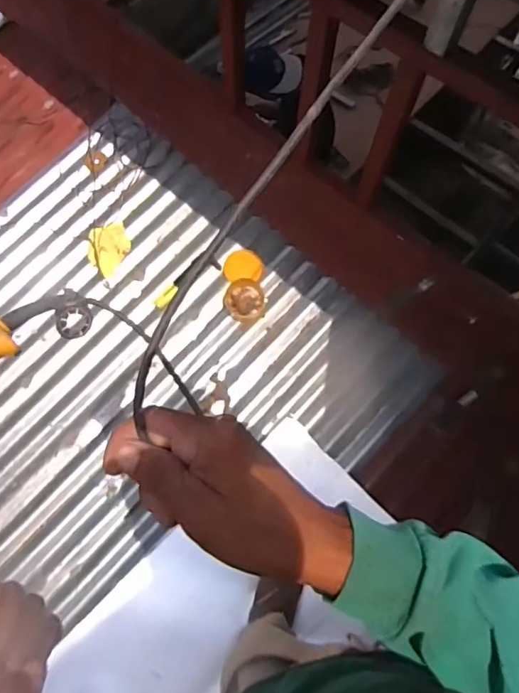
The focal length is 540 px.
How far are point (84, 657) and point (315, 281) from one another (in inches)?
46.74

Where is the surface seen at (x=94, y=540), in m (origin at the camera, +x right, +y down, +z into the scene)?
(-0.470, 0.535, 1.549)

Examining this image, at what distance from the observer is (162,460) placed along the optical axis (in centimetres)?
31.6

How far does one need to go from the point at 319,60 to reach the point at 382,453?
100.9 centimetres

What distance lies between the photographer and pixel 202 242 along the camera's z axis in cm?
174.6

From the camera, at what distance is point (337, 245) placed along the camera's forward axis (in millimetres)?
1623

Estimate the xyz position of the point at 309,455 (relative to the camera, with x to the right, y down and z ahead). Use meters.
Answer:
(0.130, 0.281, 1.502)

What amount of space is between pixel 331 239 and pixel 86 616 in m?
1.240

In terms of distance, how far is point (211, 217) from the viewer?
1.798 metres

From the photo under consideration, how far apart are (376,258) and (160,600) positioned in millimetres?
1127

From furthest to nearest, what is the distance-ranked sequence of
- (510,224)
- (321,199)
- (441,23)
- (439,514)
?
(510,224), (321,199), (439,514), (441,23)

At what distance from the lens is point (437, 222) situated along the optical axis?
8.499 ft

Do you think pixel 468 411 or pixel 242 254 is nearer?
pixel 468 411

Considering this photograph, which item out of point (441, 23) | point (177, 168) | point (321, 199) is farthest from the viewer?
point (177, 168)

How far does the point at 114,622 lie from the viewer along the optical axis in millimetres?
1474

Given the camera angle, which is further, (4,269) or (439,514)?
(4,269)

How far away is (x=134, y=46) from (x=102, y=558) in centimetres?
182.1

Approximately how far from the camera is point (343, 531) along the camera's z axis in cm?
31.7

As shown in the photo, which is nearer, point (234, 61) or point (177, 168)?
point (234, 61)

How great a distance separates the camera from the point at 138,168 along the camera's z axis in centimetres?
183.5

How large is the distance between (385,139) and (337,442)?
79.6cm

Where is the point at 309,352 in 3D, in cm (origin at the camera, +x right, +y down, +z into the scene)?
(14.2, 0.8, 162.1)

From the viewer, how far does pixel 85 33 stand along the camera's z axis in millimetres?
1916
